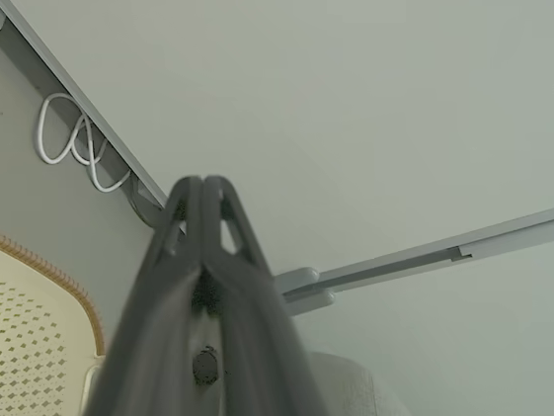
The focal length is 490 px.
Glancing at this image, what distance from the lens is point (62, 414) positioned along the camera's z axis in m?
0.47

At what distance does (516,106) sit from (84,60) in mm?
630

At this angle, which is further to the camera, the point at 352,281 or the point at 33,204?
the point at 352,281

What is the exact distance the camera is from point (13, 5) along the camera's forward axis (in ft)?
2.02

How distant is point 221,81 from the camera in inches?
27.21

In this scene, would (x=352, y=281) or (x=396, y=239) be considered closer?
(x=396, y=239)

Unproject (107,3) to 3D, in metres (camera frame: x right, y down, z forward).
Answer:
(-0.232, -0.281, 0.614)

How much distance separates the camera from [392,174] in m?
0.80

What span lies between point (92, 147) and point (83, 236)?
0.528 feet

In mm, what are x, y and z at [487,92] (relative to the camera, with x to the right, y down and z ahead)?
(293, -162, 696)

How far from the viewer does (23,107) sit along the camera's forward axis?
27.01 inches

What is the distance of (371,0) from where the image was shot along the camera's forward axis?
61.1 centimetres

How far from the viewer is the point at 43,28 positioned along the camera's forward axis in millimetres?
638

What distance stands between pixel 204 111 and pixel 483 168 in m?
0.44

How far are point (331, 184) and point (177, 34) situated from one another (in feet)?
1.15

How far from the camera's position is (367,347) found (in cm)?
112.1

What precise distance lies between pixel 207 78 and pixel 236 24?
0.310 feet

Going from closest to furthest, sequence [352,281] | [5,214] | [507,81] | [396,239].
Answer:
[5,214] < [507,81] < [396,239] < [352,281]

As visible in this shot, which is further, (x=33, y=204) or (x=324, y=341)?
(x=324, y=341)

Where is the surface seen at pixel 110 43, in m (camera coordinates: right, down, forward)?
(-0.240, -0.237, 0.654)

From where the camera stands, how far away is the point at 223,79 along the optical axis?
27.14 inches

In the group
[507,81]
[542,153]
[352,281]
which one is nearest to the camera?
[507,81]

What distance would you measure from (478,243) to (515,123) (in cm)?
25.2
